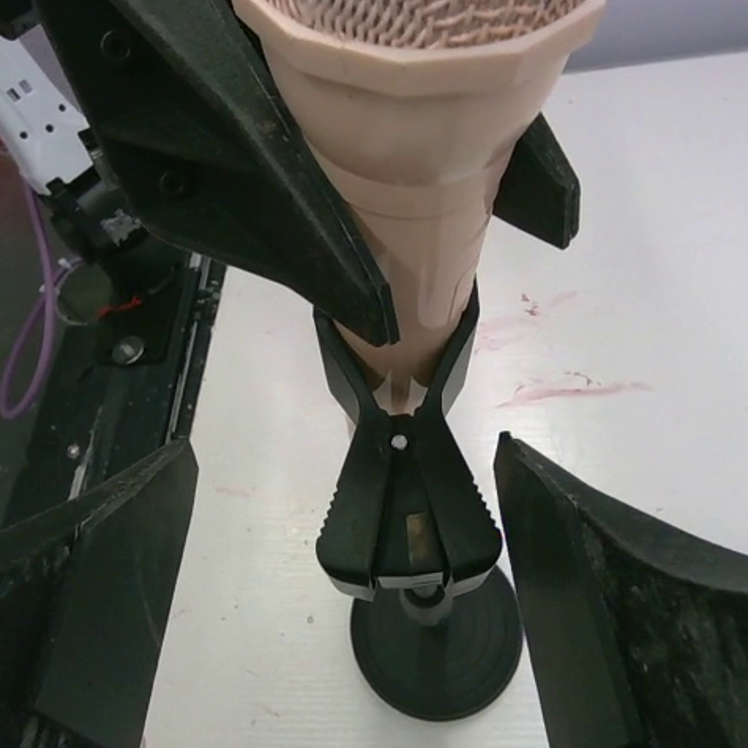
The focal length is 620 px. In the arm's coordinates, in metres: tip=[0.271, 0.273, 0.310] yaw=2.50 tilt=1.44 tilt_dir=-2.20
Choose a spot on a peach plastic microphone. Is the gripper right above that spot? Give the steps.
Peach plastic microphone: at (414, 89)
Where the gripper would land: (353, 472)
Offset right in the image ≈ 0.025 m
Offset up in the image ≈ 0.007 m
Image right, in the arm's axes = (cos(yaw), sin(yaw)) = (cos(2.50), sin(2.50)) = (-0.801, 0.598)
Image up, in the arm's axes = (-sin(yaw), cos(yaw)) = (-0.598, -0.801)
Move = offset right × image right + offset up × image up = 0.025 × (-0.801, 0.598) + 0.007 × (-0.598, -0.801) = (-0.024, 0.009) m
Target = tip + move = (0.271, 0.273) + (-0.024, 0.009) = (0.247, 0.282) m
Distance to move = √((-0.024)² + 0.009²) = 0.026 m
Lined up (within 0.02 m)? 0.026 ≥ 0.02, so no
